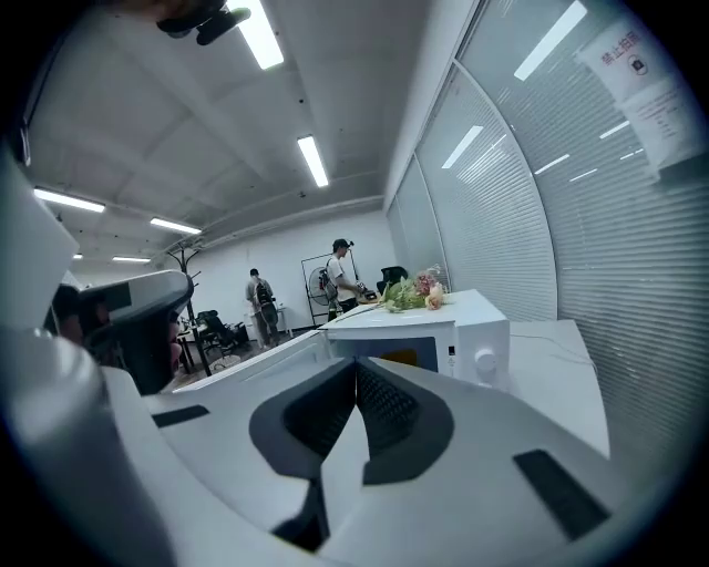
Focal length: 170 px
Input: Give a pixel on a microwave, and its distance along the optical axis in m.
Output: (x=466, y=331), 0.28 meters
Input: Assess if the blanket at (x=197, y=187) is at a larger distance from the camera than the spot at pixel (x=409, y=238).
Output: I don't see the blanket anywhere in the frame.
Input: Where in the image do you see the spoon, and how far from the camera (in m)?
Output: I can't spot any spoon.
